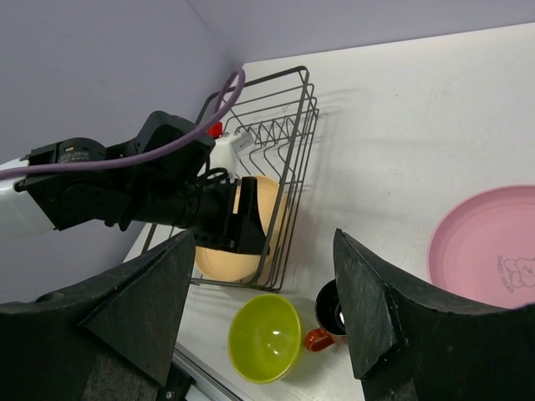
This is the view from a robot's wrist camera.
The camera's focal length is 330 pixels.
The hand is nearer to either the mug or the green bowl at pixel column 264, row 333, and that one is the mug.
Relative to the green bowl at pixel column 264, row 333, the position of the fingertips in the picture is higher.
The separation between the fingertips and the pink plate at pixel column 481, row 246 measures 362 millimeters.
